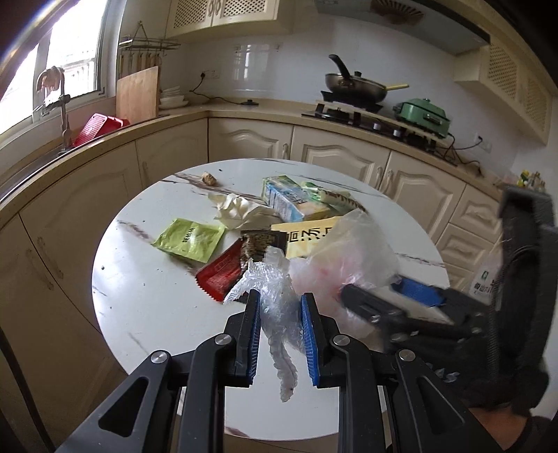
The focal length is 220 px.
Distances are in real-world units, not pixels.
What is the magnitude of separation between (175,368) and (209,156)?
108.4cm

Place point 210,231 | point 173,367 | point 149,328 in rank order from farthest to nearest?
1. point 210,231
2. point 149,328
3. point 173,367

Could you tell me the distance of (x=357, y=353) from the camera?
0.069 metres

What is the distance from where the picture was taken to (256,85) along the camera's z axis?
1.159 metres

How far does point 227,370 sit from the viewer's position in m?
0.067

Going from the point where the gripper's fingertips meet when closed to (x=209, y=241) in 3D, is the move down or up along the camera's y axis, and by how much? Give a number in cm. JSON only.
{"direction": "up", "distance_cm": 4.0}

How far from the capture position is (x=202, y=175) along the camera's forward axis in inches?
18.64

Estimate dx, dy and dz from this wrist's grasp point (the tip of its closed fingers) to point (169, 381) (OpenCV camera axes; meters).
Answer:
(-0.037, 0.012, -0.072)

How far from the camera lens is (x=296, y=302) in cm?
12.3

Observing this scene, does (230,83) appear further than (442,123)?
Yes

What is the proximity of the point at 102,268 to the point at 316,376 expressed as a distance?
32.8 cm

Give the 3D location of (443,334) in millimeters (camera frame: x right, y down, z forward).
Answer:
(114, 61, 111)

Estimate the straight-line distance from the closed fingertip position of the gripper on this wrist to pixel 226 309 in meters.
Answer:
0.122

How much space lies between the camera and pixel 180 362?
0.067 meters

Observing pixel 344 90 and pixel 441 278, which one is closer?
pixel 441 278

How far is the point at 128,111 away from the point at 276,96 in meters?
0.901

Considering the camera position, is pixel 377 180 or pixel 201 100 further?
pixel 201 100

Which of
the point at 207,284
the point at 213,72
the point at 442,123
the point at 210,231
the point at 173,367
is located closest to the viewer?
the point at 173,367

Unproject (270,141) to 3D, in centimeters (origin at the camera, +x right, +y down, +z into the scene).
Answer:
(-2.6, -44.6, 87.9)

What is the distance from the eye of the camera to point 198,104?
3.570ft

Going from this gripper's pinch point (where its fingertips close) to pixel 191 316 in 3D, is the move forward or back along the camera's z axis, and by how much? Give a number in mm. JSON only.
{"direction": "forward", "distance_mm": 91}

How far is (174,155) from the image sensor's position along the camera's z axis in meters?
0.740

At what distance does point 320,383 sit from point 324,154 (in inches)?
35.95

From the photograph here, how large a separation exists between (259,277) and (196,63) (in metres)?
1.714

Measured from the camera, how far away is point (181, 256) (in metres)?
0.284

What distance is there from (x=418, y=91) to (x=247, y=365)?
1559 mm

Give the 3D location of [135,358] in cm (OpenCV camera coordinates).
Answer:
(-14.5, 11.6, 17.1)
